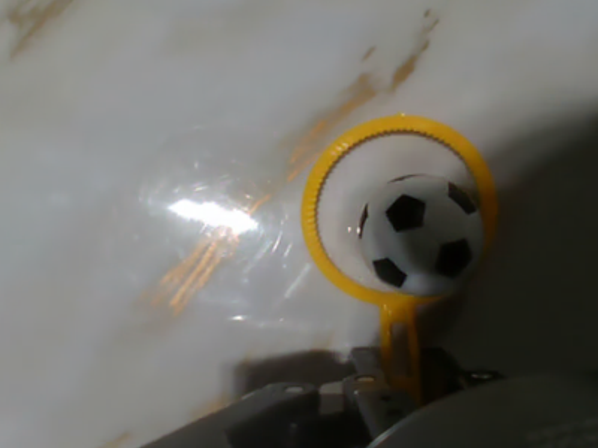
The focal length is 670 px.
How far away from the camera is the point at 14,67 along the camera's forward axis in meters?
0.22

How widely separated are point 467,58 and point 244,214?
0.283 feet

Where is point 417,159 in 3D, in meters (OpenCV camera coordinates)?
(0.038, -0.021, 0.215)

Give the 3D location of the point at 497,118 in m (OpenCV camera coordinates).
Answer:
(0.063, -0.033, 0.215)

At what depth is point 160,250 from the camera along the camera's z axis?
0.21m

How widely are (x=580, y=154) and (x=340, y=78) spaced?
79mm

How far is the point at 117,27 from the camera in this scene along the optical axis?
0.22m

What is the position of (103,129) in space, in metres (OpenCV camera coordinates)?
(-0.063, -0.030, 0.215)

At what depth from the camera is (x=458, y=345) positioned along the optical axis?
0.21 meters

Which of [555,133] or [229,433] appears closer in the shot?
[229,433]

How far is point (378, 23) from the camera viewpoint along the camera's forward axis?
215 mm

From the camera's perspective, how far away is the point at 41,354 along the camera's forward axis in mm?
214

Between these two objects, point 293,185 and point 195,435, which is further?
point 293,185

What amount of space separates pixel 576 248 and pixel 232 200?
0.359 ft

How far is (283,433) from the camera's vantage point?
13.4 centimetres

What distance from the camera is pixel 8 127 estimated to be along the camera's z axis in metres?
0.22

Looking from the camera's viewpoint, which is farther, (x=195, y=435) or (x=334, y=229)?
(x=334, y=229)

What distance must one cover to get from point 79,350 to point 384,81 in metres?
0.13

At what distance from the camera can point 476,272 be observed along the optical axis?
8.47 inches

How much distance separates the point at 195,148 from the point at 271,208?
0.03 m

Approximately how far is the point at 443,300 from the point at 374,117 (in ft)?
0.20
